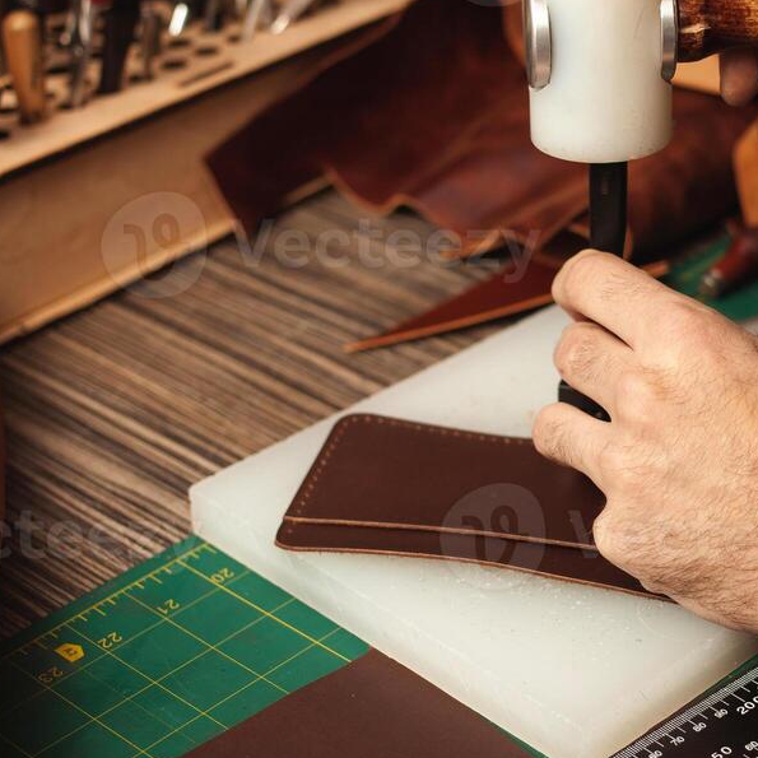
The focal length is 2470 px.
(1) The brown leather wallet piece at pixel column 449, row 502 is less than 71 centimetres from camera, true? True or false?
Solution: False
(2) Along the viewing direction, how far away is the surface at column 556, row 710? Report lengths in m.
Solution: 0.940 metres
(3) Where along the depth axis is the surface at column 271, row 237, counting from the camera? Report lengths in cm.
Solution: 128.2 centimetres
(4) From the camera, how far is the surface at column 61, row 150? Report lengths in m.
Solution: 1.169 metres
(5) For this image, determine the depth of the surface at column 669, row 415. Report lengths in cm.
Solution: 95.0 centimetres
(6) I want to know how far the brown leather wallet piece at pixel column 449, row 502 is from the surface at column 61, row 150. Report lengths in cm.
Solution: 28.5 centimetres
